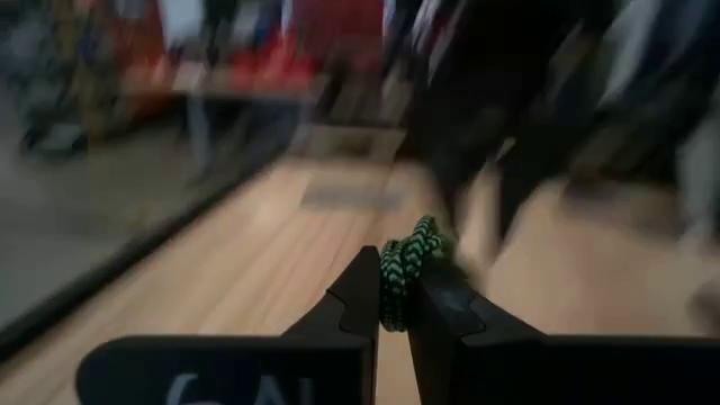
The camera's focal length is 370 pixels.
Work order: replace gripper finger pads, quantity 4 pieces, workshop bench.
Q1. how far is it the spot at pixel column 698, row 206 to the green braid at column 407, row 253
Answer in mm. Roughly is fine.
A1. 697

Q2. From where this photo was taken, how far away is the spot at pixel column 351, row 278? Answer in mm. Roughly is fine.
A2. 83

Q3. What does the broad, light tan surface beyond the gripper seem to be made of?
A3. Wood, by the look of it

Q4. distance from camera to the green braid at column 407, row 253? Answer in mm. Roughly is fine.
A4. 96

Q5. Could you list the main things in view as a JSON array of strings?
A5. ["black gripper jaws", "green and black braided cord", "light wooden surface", "blurry red items in the background", "blurry dark shape"]

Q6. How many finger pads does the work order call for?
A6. The work order calls for 4 pieces.

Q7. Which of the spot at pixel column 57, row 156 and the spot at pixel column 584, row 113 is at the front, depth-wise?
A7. spot at pixel column 584, row 113

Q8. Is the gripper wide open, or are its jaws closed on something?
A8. Nearly closed, around a braided cord

